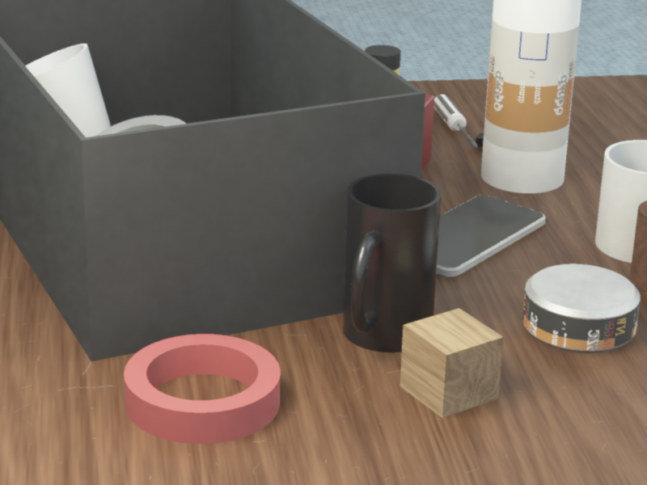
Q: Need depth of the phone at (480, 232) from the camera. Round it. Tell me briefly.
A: In camera coordinates, the phone at (480, 232) has a depth of 4 feet.
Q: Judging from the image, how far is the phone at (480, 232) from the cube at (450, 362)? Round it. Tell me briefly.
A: The Euclidean distance from the phone at (480, 232) to the cube at (450, 362) measures 1 foot.
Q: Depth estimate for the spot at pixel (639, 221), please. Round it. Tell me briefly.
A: The estimated depth of the spot at pixel (639, 221) from the camera is 4 feet.
